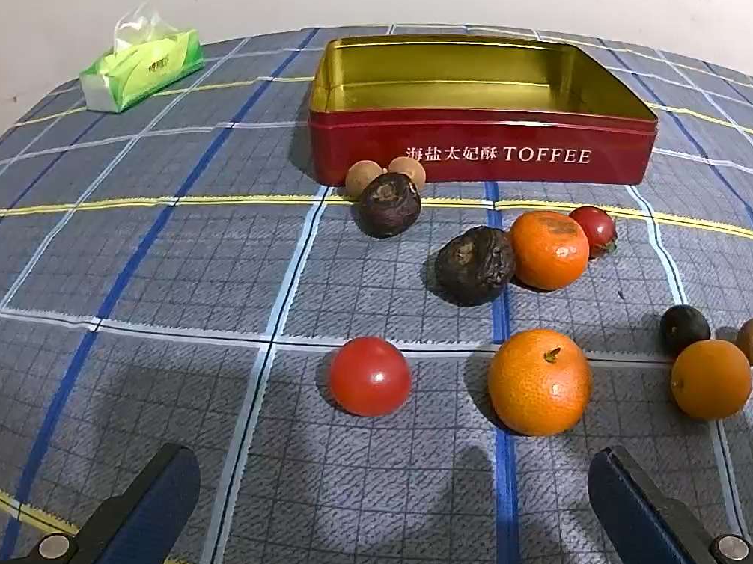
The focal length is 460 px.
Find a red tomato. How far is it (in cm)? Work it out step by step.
Pixel: (370, 375)
Opposite edges: (328, 376), (411, 376)
Apparent size = 411 − 328 = 83 px
Physical size ≈ 3.1 cm
Distance = focal length × physical size ÷ apparent size = 460 × 3.1 ÷ 83 = 17.2 cm
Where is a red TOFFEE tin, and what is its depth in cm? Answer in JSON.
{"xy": [484, 155], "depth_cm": 27.2}
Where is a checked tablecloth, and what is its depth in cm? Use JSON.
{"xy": [90, 271], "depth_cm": 24.3}
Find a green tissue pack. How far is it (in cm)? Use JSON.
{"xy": [141, 69], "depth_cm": 40.6}
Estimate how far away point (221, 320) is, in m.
0.215
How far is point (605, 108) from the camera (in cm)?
33.5
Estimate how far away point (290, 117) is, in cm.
35.9
